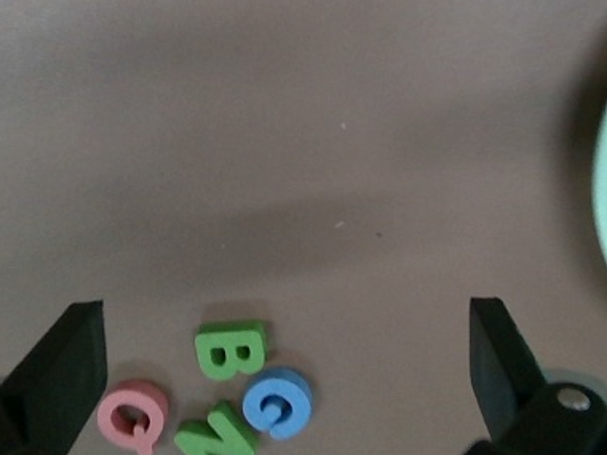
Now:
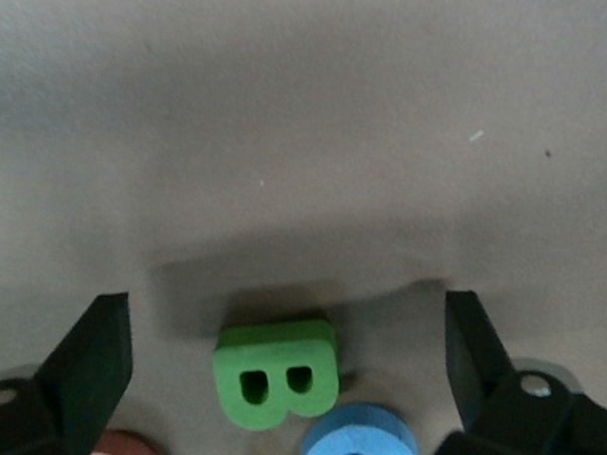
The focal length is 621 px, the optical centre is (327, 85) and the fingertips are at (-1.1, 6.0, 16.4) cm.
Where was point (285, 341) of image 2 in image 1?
[235, 331]
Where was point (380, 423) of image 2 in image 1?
[288, 378]
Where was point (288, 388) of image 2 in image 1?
[237, 357]
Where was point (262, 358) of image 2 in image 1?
[222, 340]
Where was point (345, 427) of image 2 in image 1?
[268, 379]
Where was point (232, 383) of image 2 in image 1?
[206, 354]
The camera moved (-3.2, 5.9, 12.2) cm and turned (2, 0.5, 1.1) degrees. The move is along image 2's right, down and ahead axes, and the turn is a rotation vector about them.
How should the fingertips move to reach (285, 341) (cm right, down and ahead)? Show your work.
Same point in image 1: (235, 331)
Lens distortion: small
Without the rotation = (235, 331) rotated by (-2, -0.5, -1.1) degrees = (233, 359)
Parallax in x = 233 - 285 = -52 px
Pixels from centre = 233 - 327 = -94 px
Depth = (focal length × move right - pixels from centre × move ahead) / parallax = (621 × (-3.2) - (-94) × 12.2) / (-52) = (-1987.2 - (-1146.8)) / (-52) = -840.4 / (-52) = 16.2 cm
Right of the camera = (x - centre x) × depth / focal length = (285 - 327) × 16.2 / 621 = -1.1 cm
Down from the camera = (y - centre y) × depth / focal length = (341 - 85) × 16.2 / 621 = 6.7 cm
From the fingertips = (right, down, depth) - fingertips = (-1.1, 6.7, 16.2) - (-1.1, 6.0, 16.4) = (0.0, 0.7, -0.2) cm
Between the fingers? yes
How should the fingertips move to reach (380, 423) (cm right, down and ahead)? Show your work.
Same point in image 1: (288, 378)
Lens distortion: small
Without the rotation = (288, 378) rotated by (-2, -0.5, -1.1) degrees = (288, 406)
Parallax in x = 288 - 380 = -92 px
Pixels from centre = 288 - 327 = -39 px
Depth = (focal length × move right - pixels from centre × move ahead) / parallax = (621 × (-3.2) - (-39) × 12.2) / (-92) = (-1987.2 - (-475.8)) / (-92) = -1511.4 / (-92) = 16.4 cm
Right of the camera = (x - centre x) × depth / focal length = (380 - 327) × 16.4 / 621 = 1.4 cm
Down from the camera = (y - centre y) × depth / focal length = (423 - 85) × 16.4 / 621 = 8.9 cm
From the fingertips = (right, down, depth) - fingertips = (1.4, 8.9, 16.4) - (-1.1, 6.0, 16.4) = (2.5, 2.9, 0.0) cm
Between the fingers? no
